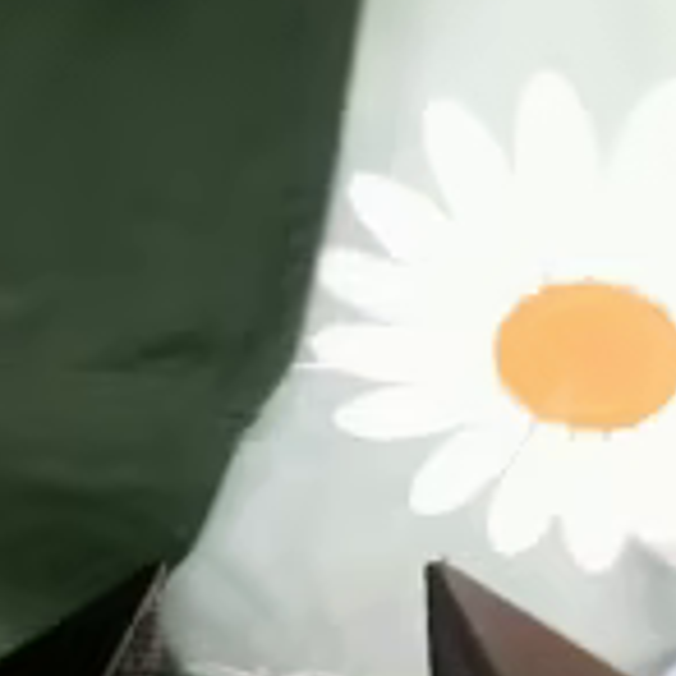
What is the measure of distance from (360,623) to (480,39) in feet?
0.608

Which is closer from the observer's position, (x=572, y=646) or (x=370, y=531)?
(x=572, y=646)

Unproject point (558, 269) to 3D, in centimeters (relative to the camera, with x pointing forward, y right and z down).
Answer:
(22.7, 4.7, -1.5)

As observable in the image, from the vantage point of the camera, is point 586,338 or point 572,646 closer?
point 572,646

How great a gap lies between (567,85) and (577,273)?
0.137 feet

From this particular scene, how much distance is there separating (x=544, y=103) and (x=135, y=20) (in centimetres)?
8.4

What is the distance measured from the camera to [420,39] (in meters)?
0.204

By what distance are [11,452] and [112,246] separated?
8.5cm

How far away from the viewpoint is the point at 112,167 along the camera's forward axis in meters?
0.238

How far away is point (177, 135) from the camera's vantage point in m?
0.228

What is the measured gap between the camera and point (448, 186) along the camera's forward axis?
22.1cm

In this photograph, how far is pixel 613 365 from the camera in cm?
23.7

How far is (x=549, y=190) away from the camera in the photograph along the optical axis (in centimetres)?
21.6

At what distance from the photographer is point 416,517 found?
28.4cm

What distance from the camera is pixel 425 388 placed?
25.5 cm

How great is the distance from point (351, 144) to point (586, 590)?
140 mm

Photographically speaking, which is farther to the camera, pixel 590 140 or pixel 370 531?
pixel 370 531

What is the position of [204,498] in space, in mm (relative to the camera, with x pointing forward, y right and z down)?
(297, -38, 46)

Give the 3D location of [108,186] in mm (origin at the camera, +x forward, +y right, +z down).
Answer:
(241, -53, -35)

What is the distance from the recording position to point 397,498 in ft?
0.921

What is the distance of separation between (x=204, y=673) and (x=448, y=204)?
209mm
